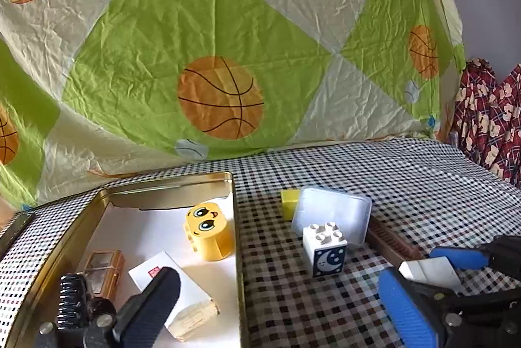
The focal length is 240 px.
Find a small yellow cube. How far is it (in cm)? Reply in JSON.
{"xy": [289, 201], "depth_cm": 28.0}
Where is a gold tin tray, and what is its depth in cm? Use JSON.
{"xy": [223, 285], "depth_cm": 19.6}
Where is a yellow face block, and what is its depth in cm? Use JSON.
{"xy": [208, 232], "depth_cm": 21.3}
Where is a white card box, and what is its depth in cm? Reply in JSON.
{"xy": [191, 298], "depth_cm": 15.5}
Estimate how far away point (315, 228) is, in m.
0.211
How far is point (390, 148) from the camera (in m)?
0.510
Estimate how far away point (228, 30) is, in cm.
33.2
